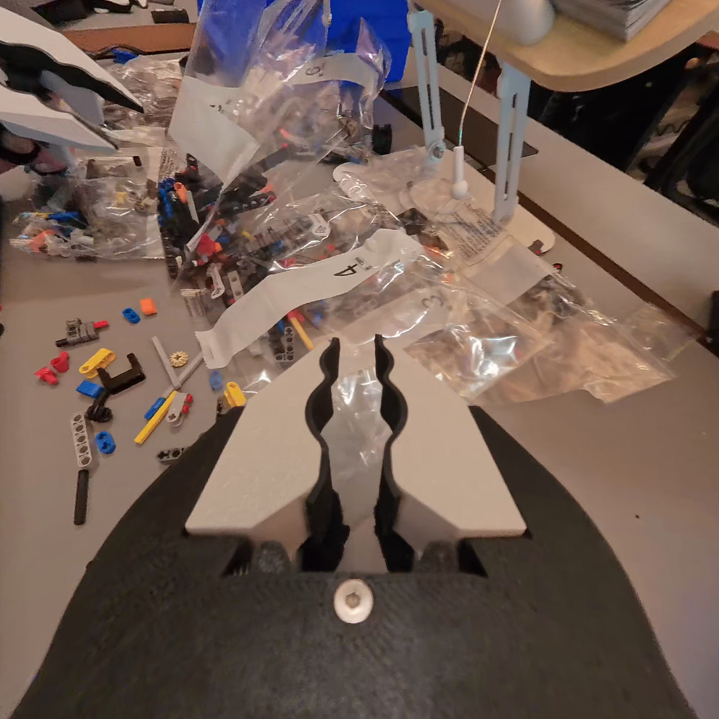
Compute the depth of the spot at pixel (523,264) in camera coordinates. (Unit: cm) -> I'd say 28.0 cm.
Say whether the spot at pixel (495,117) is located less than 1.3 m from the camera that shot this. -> yep
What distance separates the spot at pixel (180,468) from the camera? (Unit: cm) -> 7.3 cm, roughly.
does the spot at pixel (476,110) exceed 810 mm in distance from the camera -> nope
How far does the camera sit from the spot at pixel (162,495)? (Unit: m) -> Roughly 0.067 m.
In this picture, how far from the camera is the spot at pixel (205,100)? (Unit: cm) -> 22.8 cm.
